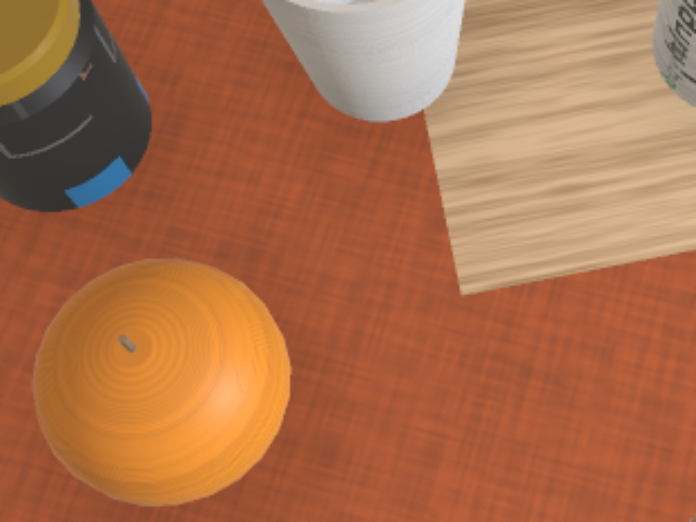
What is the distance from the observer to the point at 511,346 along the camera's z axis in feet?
1.478

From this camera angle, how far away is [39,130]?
0.431 meters

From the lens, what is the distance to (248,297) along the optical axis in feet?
1.354

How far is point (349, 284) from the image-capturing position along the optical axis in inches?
18.40

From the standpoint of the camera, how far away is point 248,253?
1.565 ft

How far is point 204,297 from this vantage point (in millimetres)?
399

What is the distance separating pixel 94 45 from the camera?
0.431m

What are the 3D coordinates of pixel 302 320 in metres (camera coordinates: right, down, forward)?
(-0.016, 0.022, 0.465)

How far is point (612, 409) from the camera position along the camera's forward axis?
0.437 metres

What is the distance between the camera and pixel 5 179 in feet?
1.514
